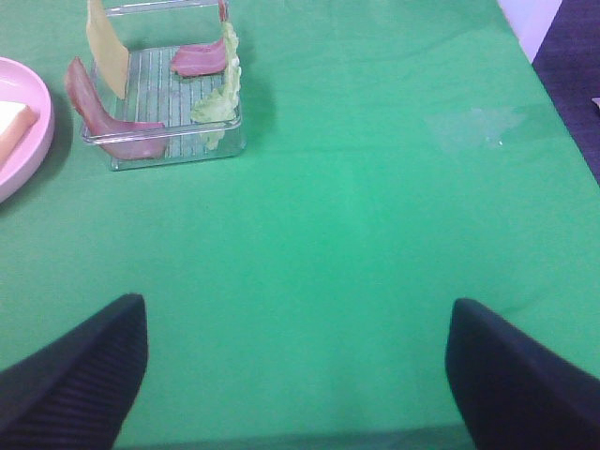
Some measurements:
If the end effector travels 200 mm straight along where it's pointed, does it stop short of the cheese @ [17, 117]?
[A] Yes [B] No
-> A
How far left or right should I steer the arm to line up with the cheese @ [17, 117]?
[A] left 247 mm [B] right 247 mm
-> A
